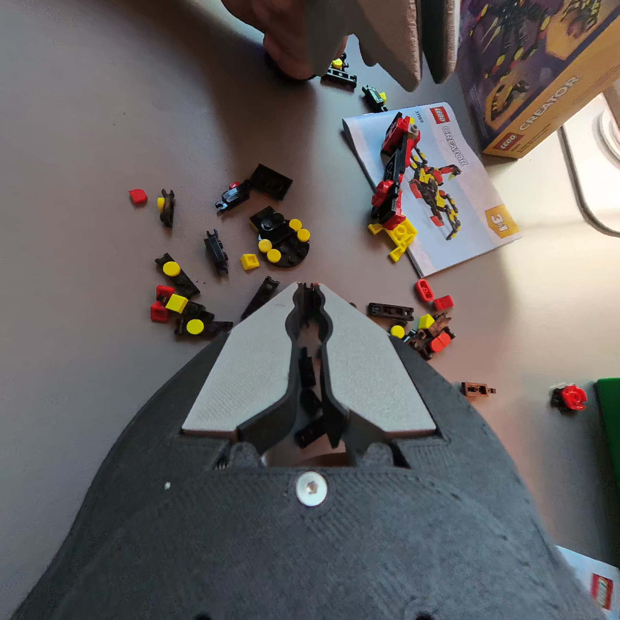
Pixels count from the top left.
Taking depth into account, what's the distance between the spot at pixel (291, 518) and the booklet at (446, 201)? Reply in plain English.
Answer: Close to 22.4 centimeters.
Could you estimate how far the spot at pixel (306, 239) is from the camera? Reply in plain English.
Answer: It's 16.2 centimeters away.
What is the distance between the camera and the half-built model at (392, 188)? Reply in plain English.
Answer: Its depth is about 16.1 centimeters.
Of the booklet at (446, 201) and the spot at pixel (153, 572), which lies nearer to the camera? Reply in plain English.
Answer: The closer one is the spot at pixel (153, 572).
